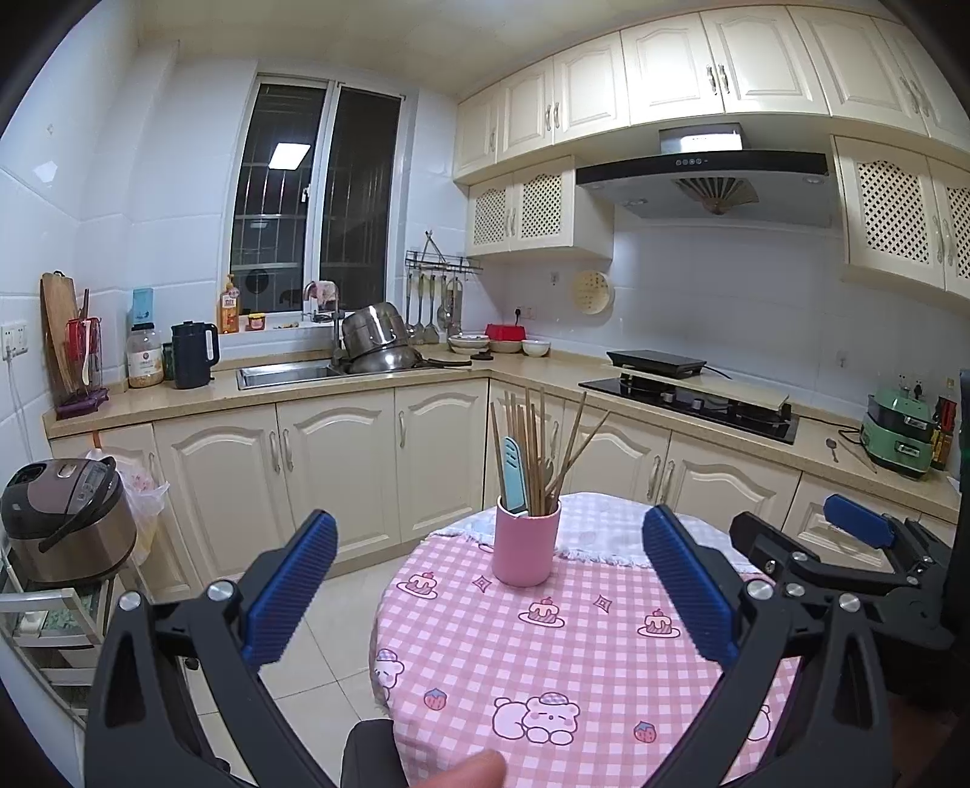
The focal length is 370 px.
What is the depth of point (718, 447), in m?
0.861
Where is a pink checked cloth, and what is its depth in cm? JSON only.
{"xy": [581, 677], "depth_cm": 30.1}
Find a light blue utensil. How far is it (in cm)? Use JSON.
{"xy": [513, 474], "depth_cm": 48.3}
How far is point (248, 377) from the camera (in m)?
1.256
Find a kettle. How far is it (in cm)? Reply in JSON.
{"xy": [190, 354], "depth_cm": 97.9}
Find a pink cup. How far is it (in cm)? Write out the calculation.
Location: (523, 540)
Endpoints: (494, 542), (554, 547)
Size in pixels = √((554 - 494)² + (547 - 542)²) = 60 px
Actual size ≈ 7.6 cm
Distance from the camera = focal length · actual size / size in pixels = 370 · 7.6 / 60 = 46.9 cm
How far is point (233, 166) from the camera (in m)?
1.127
